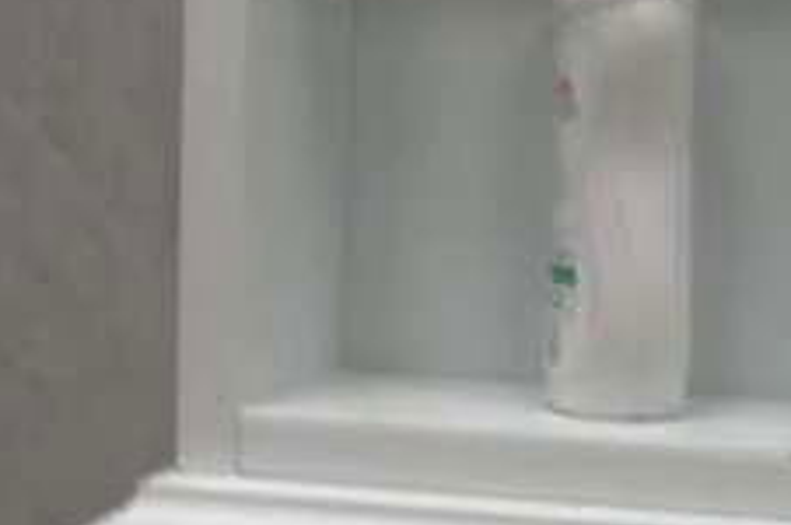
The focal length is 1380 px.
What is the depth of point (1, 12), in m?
0.459
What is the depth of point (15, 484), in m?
0.477
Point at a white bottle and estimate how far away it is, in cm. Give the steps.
Pixel: (624, 33)
Opposite edges: (562, 138), (692, 141)
Span in pixels = sqrt((692 - 562)^2 + (141 - 138)^2) = 130 px
True span: about 3.6 cm
Depth = focal length * true span / span in pixels = 1380 * 3.6 / 130 = 38.2 cm
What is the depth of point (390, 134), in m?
0.440
